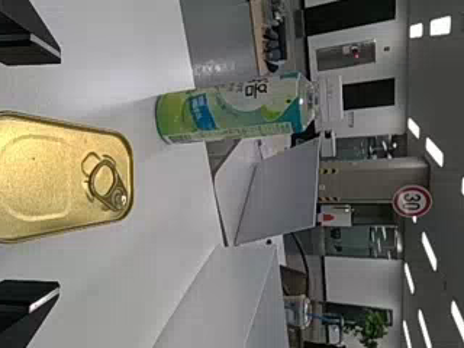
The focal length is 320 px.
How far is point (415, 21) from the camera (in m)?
8.070
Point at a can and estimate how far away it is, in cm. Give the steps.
Pixel: (263, 106)
Edge pixels: (234, 83), (242, 137)
Size in pixels = sqrt((242 - 234)^2 + (137 - 83)^2) = 55 px
True size: about 5.2 cm
Depth = focal length * true size / size in pixels = 320 * 5.2 / 55 = 30.3 cm
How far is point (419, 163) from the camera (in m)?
7.356
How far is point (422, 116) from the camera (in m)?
7.647
